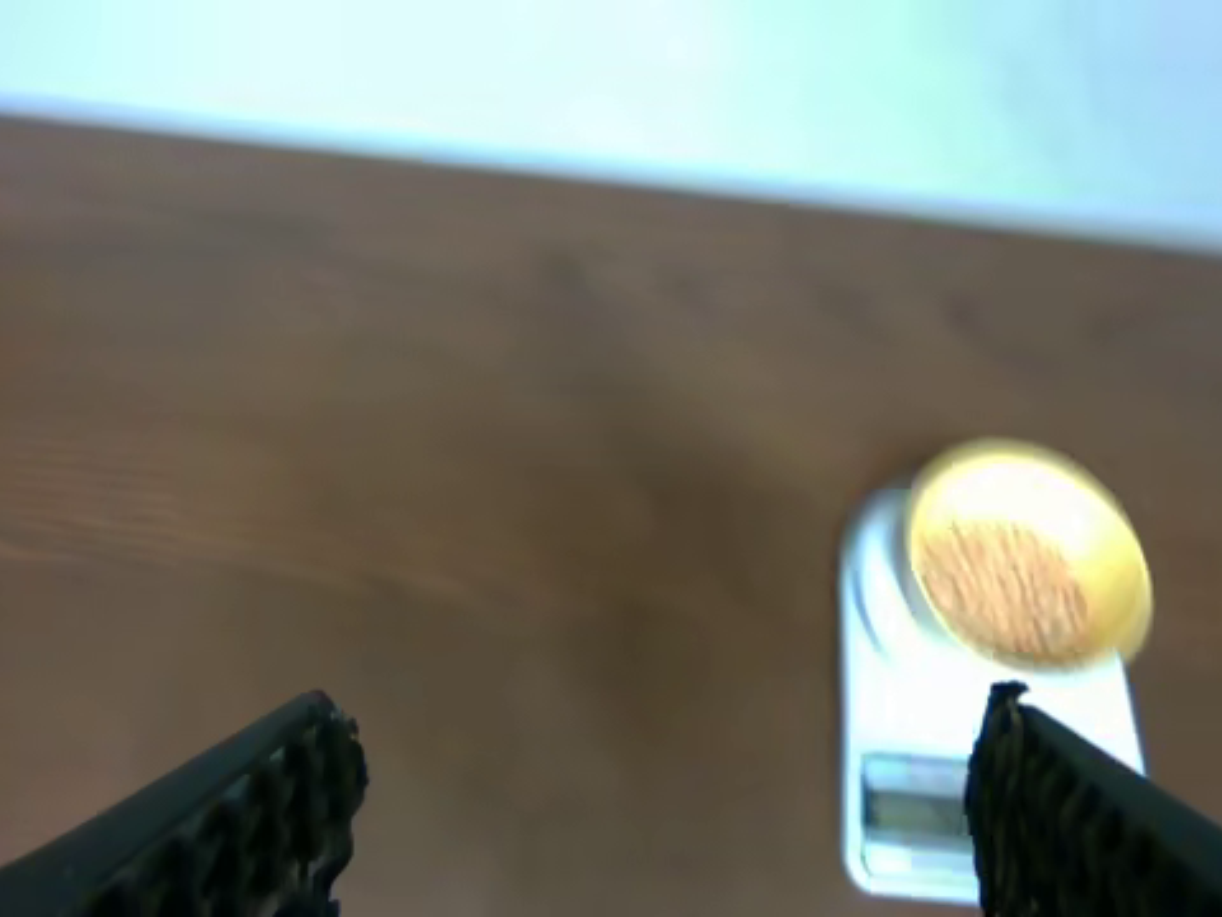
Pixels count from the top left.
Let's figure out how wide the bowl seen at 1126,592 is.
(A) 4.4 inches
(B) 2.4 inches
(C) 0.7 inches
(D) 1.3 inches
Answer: (A) 4.4 inches
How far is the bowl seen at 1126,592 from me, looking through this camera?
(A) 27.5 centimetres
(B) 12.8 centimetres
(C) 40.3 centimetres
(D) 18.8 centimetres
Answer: (C) 40.3 centimetres
